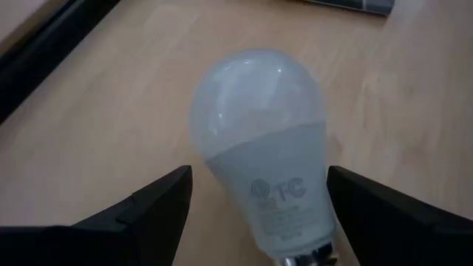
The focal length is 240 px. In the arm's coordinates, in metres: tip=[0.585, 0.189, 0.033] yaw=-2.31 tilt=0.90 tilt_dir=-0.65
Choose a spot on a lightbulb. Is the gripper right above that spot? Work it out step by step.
Lightbulb: at (259, 140)
Where the gripper would land: (260, 176)
Offset right in the picture: about 0.000 m
Offset up in the picture: about 0.008 m
Picture right, in the arm's axes = (cos(yaw), sin(yaw)) = (cos(-2.31), sin(-2.31)) = (-0.674, -0.739)
Picture up, in the arm's axes = (-sin(yaw), cos(yaw)) = (0.739, -0.674)
Move = offset right * picture right + offset up * picture up = 0.000 * (-0.674, -0.739) + 0.008 * (0.739, -0.674) = (0.006, -0.005) m
Goal = tip + move = (0.585, 0.189) + (0.006, -0.005) = (0.591, 0.184) m
Length of the move = sqrt(0.006^2 + (-0.005)^2) = 0.008 m
Lined up (within 0.02 m)? 0.008 < 0.02, so yes
